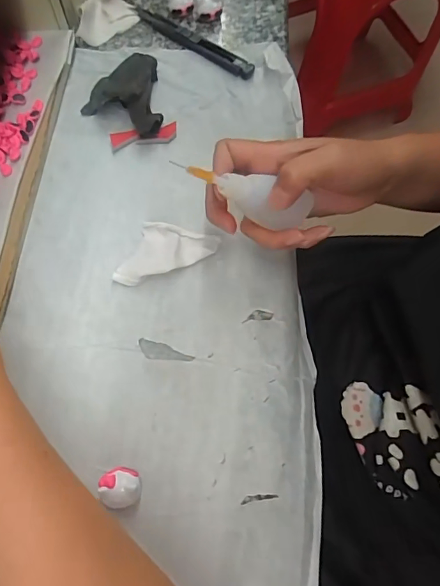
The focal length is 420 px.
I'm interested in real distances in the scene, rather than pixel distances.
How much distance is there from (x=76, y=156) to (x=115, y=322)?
157 millimetres

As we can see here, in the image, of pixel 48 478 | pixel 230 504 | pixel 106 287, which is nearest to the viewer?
pixel 48 478

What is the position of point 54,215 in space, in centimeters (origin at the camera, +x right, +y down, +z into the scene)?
(-14.0, -6.6, 33.4)

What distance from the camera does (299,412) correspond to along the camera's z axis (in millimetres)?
304

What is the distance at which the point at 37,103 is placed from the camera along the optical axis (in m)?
0.335

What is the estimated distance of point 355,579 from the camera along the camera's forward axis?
1.174ft

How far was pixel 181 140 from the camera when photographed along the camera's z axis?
1.186 feet

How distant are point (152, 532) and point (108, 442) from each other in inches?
2.34

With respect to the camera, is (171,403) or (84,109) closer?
(171,403)

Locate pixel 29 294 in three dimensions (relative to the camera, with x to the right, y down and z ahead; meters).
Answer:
(-0.149, 0.002, 0.311)

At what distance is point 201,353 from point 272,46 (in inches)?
11.37

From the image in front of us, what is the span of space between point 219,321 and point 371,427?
134mm

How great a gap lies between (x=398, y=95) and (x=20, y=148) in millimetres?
1203

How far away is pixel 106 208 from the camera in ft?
1.114

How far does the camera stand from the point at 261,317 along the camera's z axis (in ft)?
1.041

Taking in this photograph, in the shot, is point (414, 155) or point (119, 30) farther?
point (119, 30)

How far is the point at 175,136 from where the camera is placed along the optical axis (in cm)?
36.1

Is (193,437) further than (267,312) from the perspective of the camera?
No

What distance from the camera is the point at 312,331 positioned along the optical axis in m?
0.420

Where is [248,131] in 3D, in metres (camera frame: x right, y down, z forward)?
(0.023, -0.142, 0.369)

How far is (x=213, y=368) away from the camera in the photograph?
30.1 centimetres

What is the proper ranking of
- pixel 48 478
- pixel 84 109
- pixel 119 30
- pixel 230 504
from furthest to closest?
pixel 119 30 > pixel 84 109 > pixel 230 504 > pixel 48 478

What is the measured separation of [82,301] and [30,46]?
25.2cm
